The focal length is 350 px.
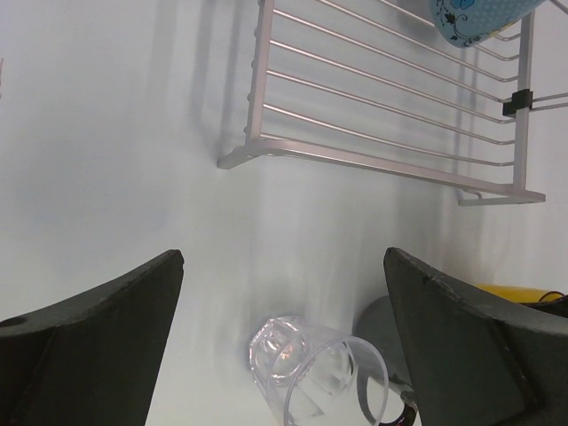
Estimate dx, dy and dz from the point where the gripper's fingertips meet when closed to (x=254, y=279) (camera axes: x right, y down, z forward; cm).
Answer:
(-2.6, 3.7, 15.0)

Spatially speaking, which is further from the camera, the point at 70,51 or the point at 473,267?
the point at 473,267

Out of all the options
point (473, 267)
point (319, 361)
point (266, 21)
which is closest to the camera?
point (266, 21)

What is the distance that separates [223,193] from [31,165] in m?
0.132

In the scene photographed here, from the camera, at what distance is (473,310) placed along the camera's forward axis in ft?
0.259

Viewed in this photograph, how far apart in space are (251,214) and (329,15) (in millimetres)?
206

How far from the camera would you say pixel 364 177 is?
0.351 meters

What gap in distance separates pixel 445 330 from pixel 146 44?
27.4cm

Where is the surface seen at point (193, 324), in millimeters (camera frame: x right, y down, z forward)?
(-75, 87, 277)

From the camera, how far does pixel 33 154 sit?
22.8 centimetres

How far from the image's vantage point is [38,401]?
69 mm

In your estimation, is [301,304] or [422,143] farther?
[422,143]

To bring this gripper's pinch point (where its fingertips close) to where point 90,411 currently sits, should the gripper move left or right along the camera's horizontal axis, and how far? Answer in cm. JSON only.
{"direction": "left", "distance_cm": 4.6}

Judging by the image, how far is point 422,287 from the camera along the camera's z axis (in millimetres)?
105

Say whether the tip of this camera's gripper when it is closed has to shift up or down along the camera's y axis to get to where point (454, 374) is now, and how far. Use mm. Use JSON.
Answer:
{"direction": "down", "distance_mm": 21}

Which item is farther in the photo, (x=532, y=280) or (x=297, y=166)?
(x=532, y=280)

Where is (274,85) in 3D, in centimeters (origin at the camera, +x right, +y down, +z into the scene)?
(-1.1, -11.5, 30.5)

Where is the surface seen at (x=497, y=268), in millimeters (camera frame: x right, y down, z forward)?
(274, 68, 447)

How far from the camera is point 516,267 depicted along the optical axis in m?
0.465

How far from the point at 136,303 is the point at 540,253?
0.562 metres

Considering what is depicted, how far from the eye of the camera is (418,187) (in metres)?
0.384

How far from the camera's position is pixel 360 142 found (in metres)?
0.348

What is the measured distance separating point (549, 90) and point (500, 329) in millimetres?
585

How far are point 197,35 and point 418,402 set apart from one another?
0.286m

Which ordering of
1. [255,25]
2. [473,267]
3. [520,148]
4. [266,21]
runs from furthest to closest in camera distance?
[473,267] > [520,148] > [255,25] > [266,21]

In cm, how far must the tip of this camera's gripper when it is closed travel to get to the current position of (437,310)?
7.0

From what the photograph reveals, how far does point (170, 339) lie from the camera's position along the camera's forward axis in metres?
0.268
